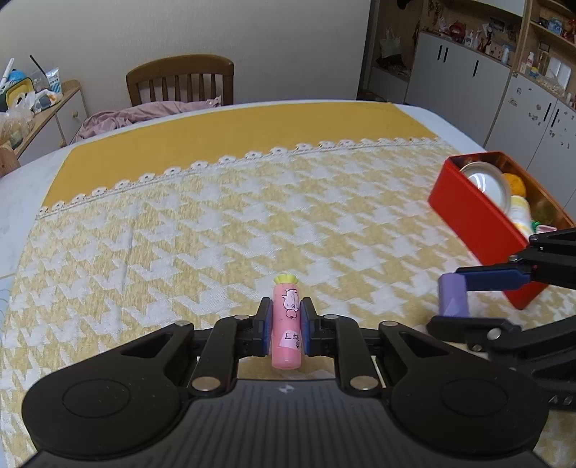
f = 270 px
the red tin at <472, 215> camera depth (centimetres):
23.4
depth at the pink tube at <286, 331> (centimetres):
13.1
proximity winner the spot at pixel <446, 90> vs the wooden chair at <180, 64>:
wooden chair at <180, 64>
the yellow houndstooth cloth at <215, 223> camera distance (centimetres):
25.3
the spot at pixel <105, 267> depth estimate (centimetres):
21.1
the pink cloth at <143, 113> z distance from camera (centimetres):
75.6
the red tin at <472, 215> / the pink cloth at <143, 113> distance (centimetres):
95.1
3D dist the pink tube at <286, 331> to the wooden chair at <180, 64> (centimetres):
101.8
